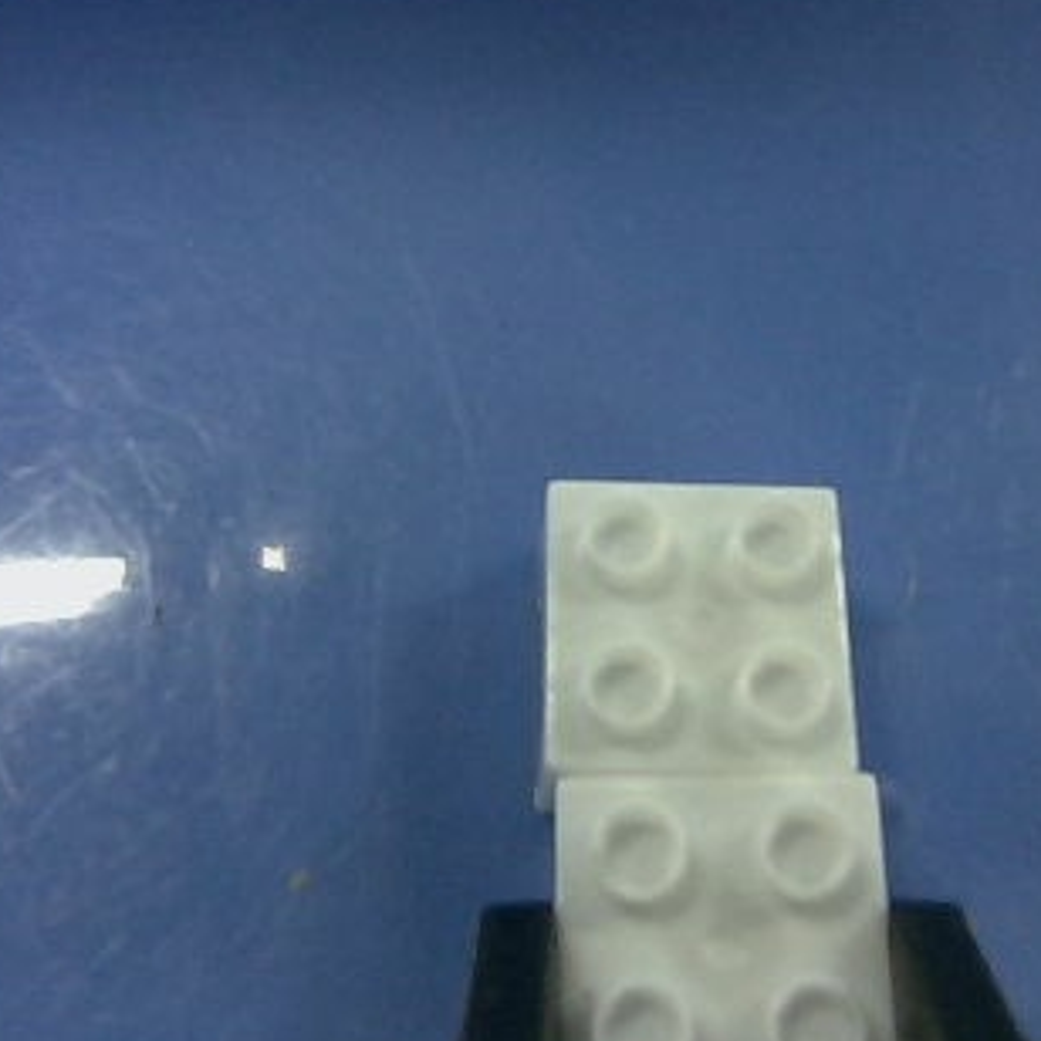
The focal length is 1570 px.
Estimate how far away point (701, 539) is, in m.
0.17
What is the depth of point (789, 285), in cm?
20.8
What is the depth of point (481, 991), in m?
0.14
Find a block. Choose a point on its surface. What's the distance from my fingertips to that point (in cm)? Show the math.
Where the fingertips would meet: pixel (720, 1002), depth ≈ 16.0 cm
Block: pixel (714, 900), depth ≈ 14.8 cm
Ahead = object depth - fingertip depth = 14.8 - 16.0 = -1.2 cm
Right of the fingertips ≈ -0.1 cm
Down from the fingertips ≈ -1.4 cm
Straight-line distance = sqrt(ahead^2 + right^2 + down^2) = sqrt((-1.2)^2 + (-0.1)^2 + (-1.4)^2) = 1.8 cm
